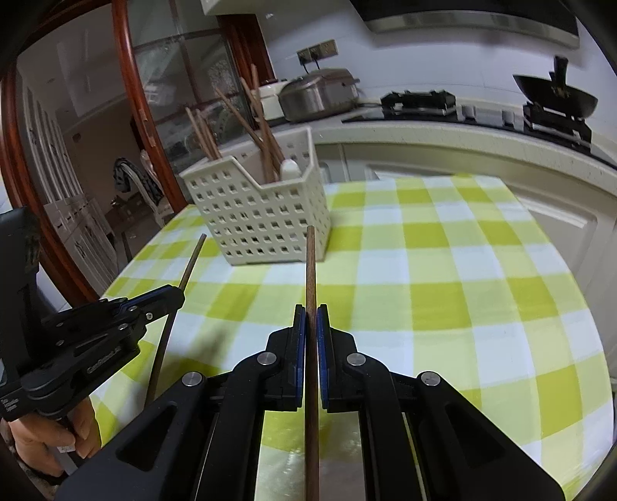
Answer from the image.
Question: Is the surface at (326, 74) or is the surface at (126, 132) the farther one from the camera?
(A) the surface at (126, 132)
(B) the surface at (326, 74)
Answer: A

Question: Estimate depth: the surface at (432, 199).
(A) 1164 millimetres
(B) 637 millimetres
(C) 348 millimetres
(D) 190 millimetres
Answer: C

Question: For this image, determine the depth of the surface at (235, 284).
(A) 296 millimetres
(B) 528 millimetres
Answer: A

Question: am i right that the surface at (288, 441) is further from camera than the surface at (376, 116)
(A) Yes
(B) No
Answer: B

